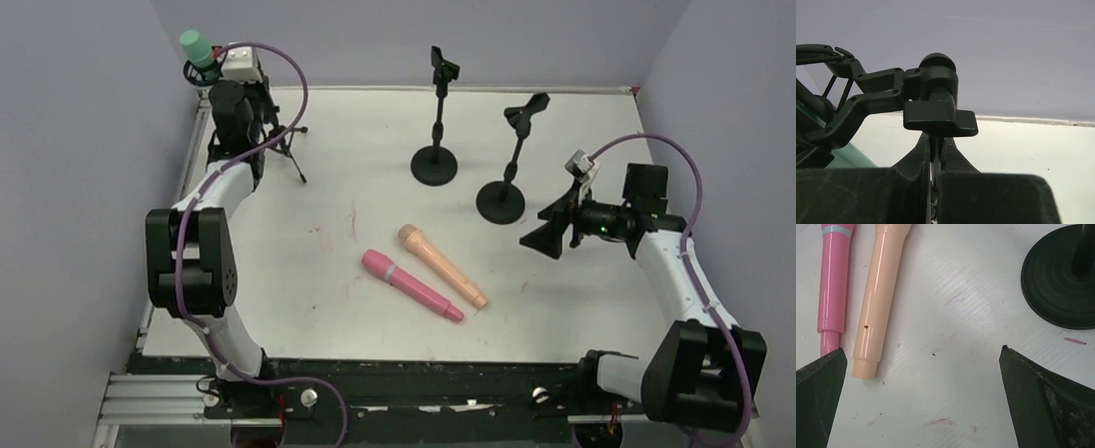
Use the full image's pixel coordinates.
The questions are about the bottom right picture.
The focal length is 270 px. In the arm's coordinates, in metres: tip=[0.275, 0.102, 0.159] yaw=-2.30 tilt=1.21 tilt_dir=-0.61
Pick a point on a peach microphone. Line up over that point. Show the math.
Peach microphone: pixel (882, 282)
Going straight down, the gripper lands at: (971, 379)
Gap right in the picture ≈ -0.093 m
Gap up in the picture ≈ 0.111 m
Picture right, in the arm's axes = (cos(yaw), sin(yaw)) = (cos(-2.30), sin(-2.30)) = (-0.666, -0.746)
Picture up, in the arm's axes = (-sin(yaw), cos(yaw)) = (0.746, -0.666)
Move = gap right × picture right + gap up × picture up = -0.093 × (-0.666, -0.746) + 0.111 × (0.746, -0.666) = (0.145, -0.005) m
Target = tip + move = (0.275, 0.102) + (0.145, -0.005) = (0.420, 0.097) m
Length of the move = √(0.145² + (-0.005)²) = 0.145 m
Lined up before the move (within 0.02 m)? 0.145 ≥ 0.02, so no
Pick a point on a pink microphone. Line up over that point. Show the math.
Pink microphone: pixel (835, 270)
Going straight down, the gripper lands at: (971, 379)
Gap right in the picture ≈ -0.162 m
Gap up in the picture ≈ 0.141 m
Picture right, in the arm's axes = (cos(yaw), sin(yaw)) = (cos(-2.30), sin(-2.30)) = (-0.666, -0.746)
Picture up, in the arm's axes = (-sin(yaw), cos(yaw)) = (0.746, -0.666)
Move = gap right × picture right + gap up × picture up = -0.162 × (-0.666, -0.746) + 0.141 × (0.746, -0.666) = (0.213, 0.027) m
Target = tip + move = (0.275, 0.102) + (0.213, 0.027) = (0.488, 0.129) m
Length of the move = √(0.213² + 0.027²) = 0.215 m
Lined up before the move (within 0.02 m)? 0.215 ≥ 0.02, so no
